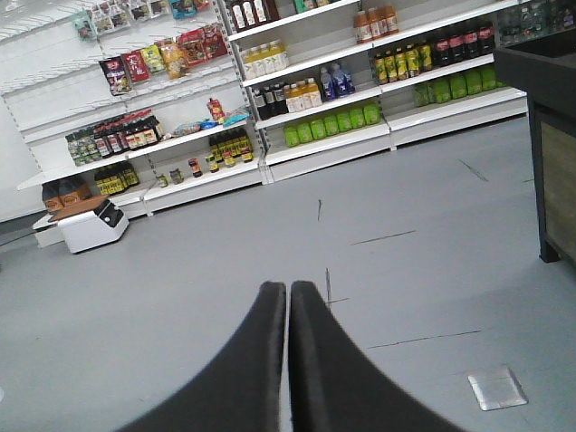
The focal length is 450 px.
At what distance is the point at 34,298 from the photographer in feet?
8.466

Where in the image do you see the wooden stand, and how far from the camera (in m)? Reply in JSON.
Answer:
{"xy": [556, 135], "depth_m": 1.278}

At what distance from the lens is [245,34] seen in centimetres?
286.9

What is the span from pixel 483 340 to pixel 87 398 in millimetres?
1361

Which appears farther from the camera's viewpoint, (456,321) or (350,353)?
(456,321)

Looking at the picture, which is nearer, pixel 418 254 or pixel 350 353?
pixel 350 353

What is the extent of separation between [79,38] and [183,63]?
0.754 metres

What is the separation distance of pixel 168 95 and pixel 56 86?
832 mm

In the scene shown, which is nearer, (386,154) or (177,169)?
(386,154)

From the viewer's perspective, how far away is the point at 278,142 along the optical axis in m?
3.496

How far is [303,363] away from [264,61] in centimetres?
305.4

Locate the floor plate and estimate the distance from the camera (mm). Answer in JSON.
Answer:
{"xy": [496, 388], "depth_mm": 1195}

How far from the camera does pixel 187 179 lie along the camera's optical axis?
3399 millimetres

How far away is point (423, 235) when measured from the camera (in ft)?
6.488

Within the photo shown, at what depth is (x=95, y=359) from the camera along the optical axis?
6.064ft

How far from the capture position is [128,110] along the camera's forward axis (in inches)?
135.00

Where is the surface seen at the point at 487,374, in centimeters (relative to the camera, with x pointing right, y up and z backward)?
(54.1, -43.0, -123.9)

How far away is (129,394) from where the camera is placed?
1.592 meters

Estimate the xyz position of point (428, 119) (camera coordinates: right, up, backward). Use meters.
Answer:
(0.940, 0.649, -2.993)
